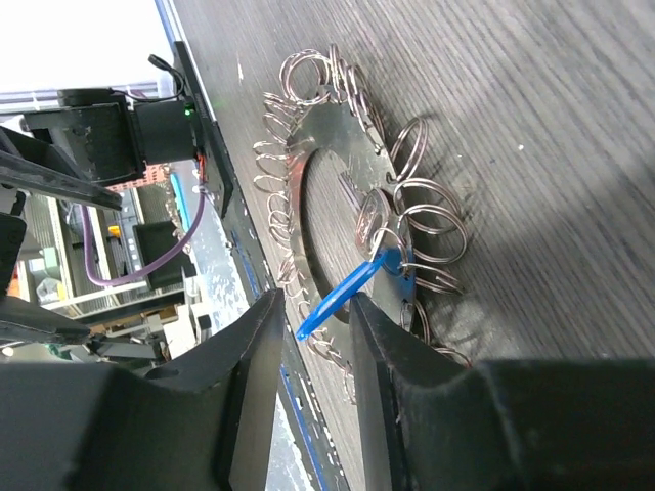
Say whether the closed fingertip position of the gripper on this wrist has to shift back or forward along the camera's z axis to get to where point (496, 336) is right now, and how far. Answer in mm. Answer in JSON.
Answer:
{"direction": "back", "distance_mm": 27}

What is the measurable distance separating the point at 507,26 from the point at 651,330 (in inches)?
2.99

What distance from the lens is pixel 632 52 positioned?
0.245 ft

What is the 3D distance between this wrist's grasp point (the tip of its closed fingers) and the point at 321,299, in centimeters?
9.2

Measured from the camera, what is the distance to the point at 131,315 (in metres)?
3.850

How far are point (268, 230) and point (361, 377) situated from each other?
0.219 metres

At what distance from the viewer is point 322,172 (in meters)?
0.206

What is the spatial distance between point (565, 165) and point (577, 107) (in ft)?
0.041

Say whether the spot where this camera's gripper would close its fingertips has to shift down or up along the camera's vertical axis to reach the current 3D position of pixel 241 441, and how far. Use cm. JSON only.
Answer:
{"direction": "down", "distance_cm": 1.8}

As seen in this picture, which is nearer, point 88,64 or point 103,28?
point 103,28

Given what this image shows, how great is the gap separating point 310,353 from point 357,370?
174mm

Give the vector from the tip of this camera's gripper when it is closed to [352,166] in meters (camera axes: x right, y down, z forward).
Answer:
(0.016, -0.055, 0.027)

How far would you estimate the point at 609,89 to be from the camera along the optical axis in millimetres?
79

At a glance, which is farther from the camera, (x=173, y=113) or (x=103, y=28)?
(x=103, y=28)

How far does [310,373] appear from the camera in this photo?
30.7 centimetres

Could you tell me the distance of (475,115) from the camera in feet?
0.363

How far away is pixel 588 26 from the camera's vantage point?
0.263 feet

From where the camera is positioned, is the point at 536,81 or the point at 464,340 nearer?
the point at 536,81

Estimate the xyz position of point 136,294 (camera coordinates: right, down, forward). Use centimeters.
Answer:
(-177.8, 42.2, 383.9)

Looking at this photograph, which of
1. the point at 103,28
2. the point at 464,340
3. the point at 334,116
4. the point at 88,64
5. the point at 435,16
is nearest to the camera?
the point at 435,16

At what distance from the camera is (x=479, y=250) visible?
12.1 centimetres

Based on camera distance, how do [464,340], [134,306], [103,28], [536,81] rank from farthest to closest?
[134,306] > [103,28] > [464,340] > [536,81]

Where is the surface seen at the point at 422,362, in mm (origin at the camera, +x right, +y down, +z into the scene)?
(20, 23, 80)

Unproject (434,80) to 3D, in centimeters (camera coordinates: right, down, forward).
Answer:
(3.4, -5.1, 12.1)

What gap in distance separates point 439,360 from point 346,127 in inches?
4.66

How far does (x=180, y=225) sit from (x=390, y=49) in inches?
30.31

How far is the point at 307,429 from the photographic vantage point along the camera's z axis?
0.349 metres
